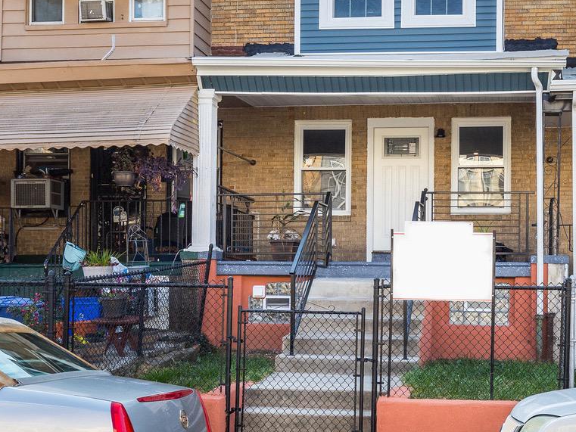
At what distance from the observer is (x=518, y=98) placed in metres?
15.5

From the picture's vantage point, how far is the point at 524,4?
16.1 meters

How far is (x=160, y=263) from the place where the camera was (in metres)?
14.7

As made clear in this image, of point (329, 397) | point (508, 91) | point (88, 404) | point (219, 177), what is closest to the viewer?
point (88, 404)

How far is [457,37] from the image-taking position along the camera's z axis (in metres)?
15.6

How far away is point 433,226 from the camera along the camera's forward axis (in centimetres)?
908

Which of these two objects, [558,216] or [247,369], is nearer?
[247,369]

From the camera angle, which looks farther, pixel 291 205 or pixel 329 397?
pixel 291 205

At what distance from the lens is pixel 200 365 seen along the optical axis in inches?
485

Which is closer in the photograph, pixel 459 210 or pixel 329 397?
pixel 329 397

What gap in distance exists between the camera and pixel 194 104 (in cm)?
1526

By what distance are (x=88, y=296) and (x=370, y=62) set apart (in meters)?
5.00

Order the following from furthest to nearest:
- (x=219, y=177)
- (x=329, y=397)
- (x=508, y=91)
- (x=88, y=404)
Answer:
(x=219, y=177), (x=508, y=91), (x=329, y=397), (x=88, y=404)

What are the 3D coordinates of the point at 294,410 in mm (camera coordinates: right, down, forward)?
(70, 1757, 10221)

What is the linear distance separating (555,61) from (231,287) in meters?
6.33

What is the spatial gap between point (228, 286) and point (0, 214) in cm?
852

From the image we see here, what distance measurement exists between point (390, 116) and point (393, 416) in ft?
27.2

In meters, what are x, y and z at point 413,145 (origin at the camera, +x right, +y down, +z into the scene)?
(1.94, -1.08, 16.84)

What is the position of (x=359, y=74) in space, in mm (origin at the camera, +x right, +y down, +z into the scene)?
(955, -1900, 14657)

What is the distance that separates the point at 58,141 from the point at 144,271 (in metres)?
3.48

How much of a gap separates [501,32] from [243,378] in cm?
761

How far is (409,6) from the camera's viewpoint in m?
15.8

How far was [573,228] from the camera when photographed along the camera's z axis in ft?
43.1
